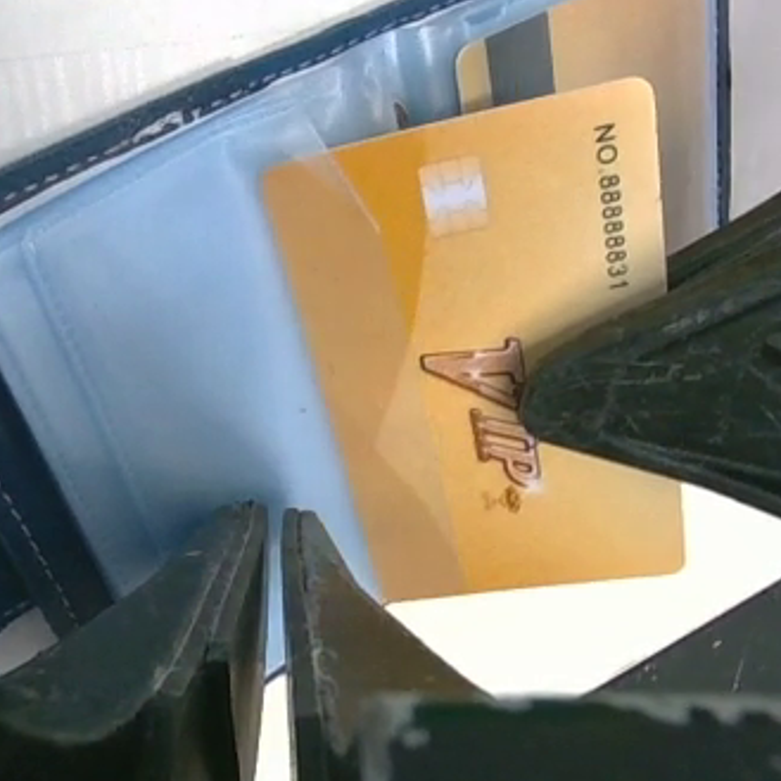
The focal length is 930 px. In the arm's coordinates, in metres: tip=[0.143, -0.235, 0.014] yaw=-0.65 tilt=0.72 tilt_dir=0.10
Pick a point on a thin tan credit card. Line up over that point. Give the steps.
Thin tan credit card: pixel (447, 248)
Going straight down, the gripper lands at: (245, 498)
Error right in the image ≈ 0.027 m
Error up in the image ≈ 0.043 m
Image right, in the arm's axes = (cos(yaw), sin(yaw)) = (cos(-0.65), sin(-0.65)) = (0.796, -0.605)
Image up, in the arm's axes = (-sin(yaw), cos(yaw)) = (0.605, 0.796)
Move = error right × image right + error up × image up = 0.027 × (0.796, -0.605) + 0.043 × (0.605, 0.796) = (0.048, 0.018) m
Goal = tip + move = (0.143, -0.235) + (0.048, 0.018) = (0.191, -0.217) m
Length of the move = √(0.048² + 0.018²) = 0.051 m
Already lined up (within 0.02 m)? 0.051 ≥ 0.02, so no
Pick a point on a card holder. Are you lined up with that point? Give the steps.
Card holder: pixel (338, 81)
Going straight down, the gripper lands at: (245, 498)
Error right in the image ≈ 0.014 m
Error up in the image ≈ 0.066 m
Image right, in the arm's axes = (cos(yaw), sin(yaw)) = (cos(-0.65), sin(-0.65)) = (0.796, -0.605)
Image up, in the arm's axes = (-sin(yaw), cos(yaw)) = (0.605, 0.796)
Move = error right × image right + error up × image up = 0.014 × (0.796, -0.605) + 0.066 × (0.605, 0.796) = (0.051, 0.044) m
Goal = tip + move = (0.143, -0.235) + (0.051, 0.044) = (0.194, -0.191) m
Length of the move = √(0.051² + 0.044²) = 0.067 m
Lined up (within 0.02 m)? 0.067 ≥ 0.02, so no
